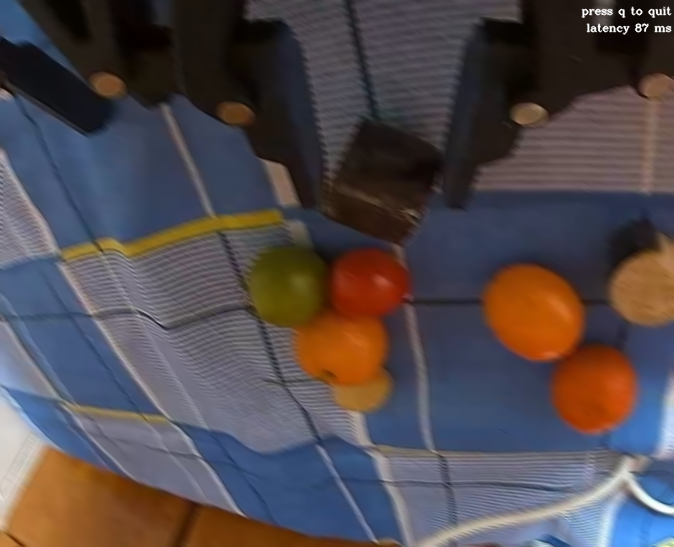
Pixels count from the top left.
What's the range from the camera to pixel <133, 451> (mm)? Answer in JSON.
{"value_mm": 384}
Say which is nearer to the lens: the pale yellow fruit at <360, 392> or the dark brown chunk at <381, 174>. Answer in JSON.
{"value": "dark brown chunk"}
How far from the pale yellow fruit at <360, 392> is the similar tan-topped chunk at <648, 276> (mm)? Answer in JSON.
{"value_mm": 136}
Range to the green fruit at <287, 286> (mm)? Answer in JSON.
{"value_mm": 168}
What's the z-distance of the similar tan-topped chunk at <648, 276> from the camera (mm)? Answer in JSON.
{"value_mm": 117}
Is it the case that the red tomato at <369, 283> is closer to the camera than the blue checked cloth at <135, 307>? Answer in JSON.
{"value": true}
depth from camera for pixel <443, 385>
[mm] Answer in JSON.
{"value_mm": 205}
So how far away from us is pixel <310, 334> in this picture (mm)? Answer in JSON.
{"value_mm": 179}
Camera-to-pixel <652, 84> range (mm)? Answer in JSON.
{"value_mm": 60}
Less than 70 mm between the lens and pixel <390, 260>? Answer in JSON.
{"value": false}
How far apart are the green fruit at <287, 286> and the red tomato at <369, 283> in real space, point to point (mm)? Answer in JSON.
{"value_mm": 32}
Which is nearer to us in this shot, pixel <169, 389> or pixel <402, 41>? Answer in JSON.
{"value": "pixel <402, 41>"}
